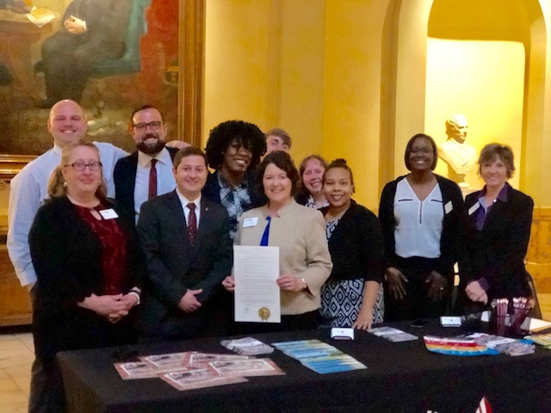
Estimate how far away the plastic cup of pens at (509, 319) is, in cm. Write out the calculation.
Endpoints: (513, 297), (512, 337)
True size ~ 20.0 cm
Apparent size = sqrt((513 - 512)**2 + (337 - 297)**2) = 40 px
Focal length ~ 690 px
Distance = focal length * true size / apparent size = 690 * 20.0 / 40 = 345.0 cm
